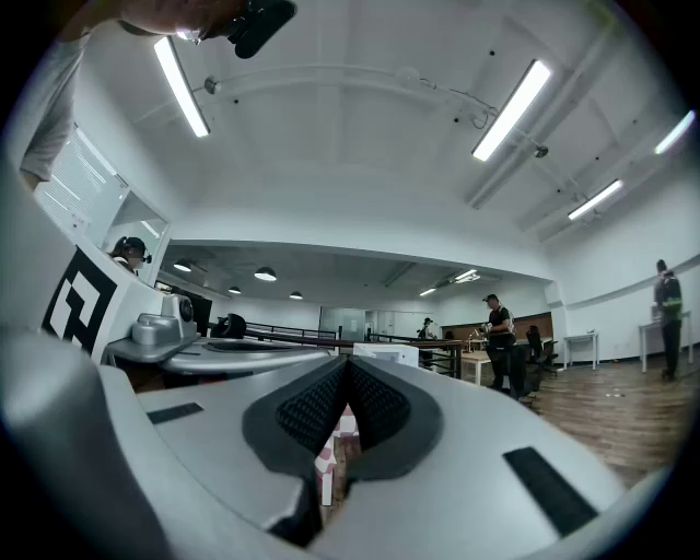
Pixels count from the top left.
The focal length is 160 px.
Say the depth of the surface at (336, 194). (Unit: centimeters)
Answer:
241.0 centimeters
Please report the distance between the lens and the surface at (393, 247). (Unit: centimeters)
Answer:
222.0 centimeters
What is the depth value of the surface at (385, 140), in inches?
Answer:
79.5 inches
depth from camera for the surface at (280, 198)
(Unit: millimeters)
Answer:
2315 millimeters
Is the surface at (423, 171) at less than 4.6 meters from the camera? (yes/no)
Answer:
yes
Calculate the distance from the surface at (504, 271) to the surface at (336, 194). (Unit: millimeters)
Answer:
3269 millimeters
